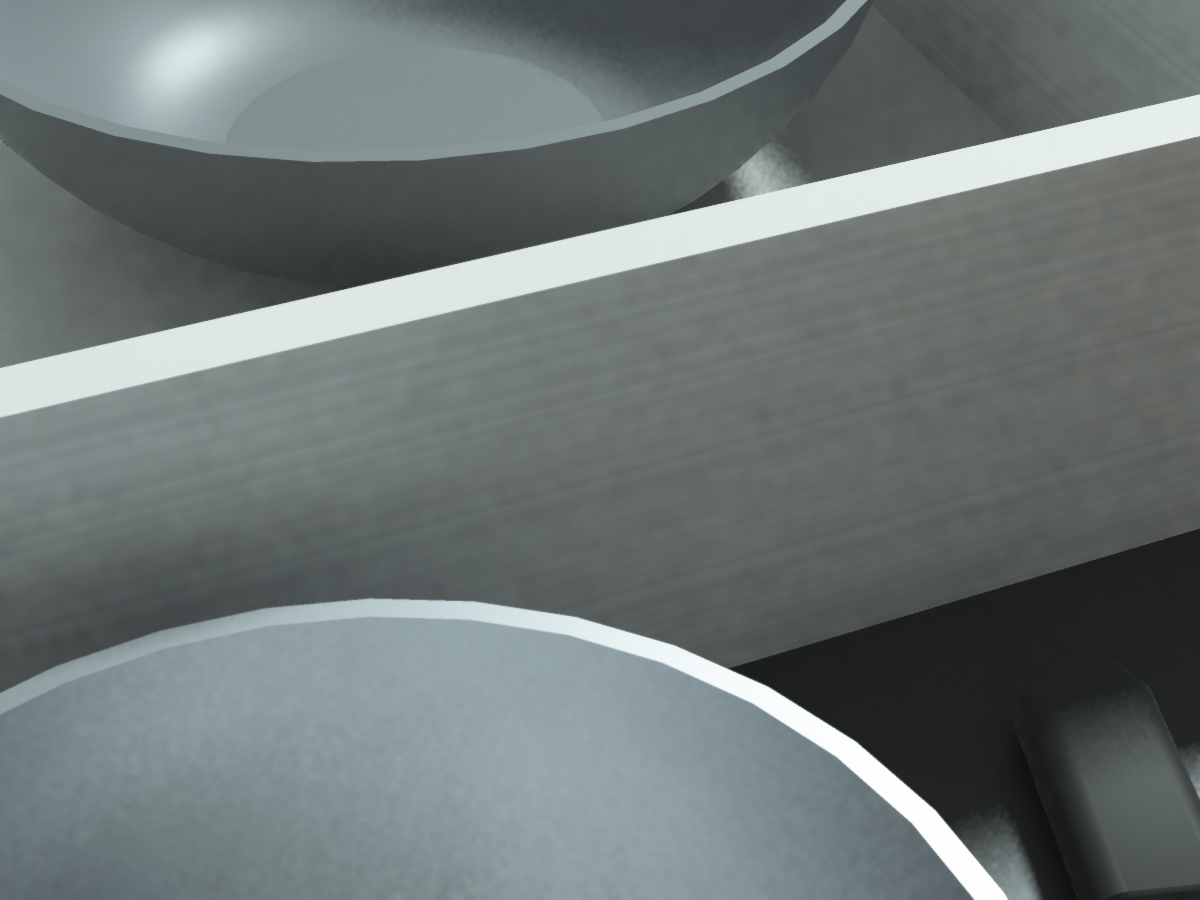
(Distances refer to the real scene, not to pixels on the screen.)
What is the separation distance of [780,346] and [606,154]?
58 millimetres

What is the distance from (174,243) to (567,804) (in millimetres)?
139

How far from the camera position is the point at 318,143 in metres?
0.41

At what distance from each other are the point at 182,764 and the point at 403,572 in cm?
4.1

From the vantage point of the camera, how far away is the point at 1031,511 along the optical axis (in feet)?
1.03

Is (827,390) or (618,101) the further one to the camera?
(618,101)

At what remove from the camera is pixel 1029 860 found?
281 millimetres

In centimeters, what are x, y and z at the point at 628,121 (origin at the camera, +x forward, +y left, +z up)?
(31.5, -0.4, 4.9)

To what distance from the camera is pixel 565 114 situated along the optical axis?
41.6 cm

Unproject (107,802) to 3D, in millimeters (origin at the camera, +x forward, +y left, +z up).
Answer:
(244, 57, -41)

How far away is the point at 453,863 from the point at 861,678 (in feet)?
0.26

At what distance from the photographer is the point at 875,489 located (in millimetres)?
298

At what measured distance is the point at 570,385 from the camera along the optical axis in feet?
0.87

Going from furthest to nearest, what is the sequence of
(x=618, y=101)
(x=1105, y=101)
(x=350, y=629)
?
1. (x=618, y=101)
2. (x=1105, y=101)
3. (x=350, y=629)

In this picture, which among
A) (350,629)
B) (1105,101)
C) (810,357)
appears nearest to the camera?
(350,629)

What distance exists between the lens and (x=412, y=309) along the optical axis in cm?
25.0

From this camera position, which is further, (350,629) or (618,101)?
(618,101)

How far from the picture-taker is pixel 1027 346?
292 mm

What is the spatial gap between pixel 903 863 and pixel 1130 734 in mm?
74

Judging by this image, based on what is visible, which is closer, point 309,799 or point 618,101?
point 309,799

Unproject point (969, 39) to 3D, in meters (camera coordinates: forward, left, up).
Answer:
(0.421, -0.074, 0.082)

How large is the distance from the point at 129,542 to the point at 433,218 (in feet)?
0.29

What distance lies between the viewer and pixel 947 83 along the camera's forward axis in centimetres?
43.2
